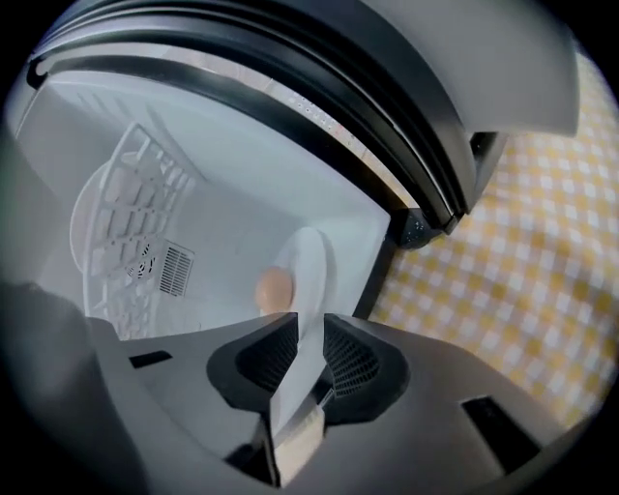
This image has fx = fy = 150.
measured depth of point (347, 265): 11.3 cm.
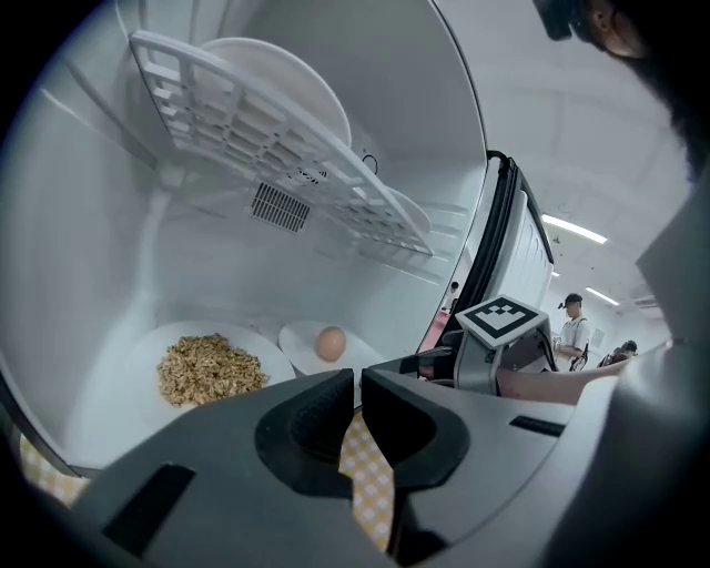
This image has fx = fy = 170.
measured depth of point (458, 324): 22.2 cm.
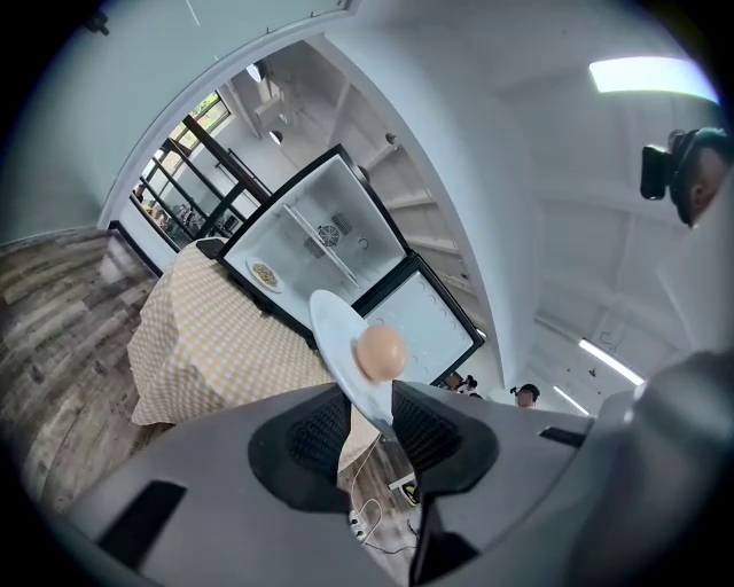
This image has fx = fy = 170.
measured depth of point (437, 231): 393.0 cm.
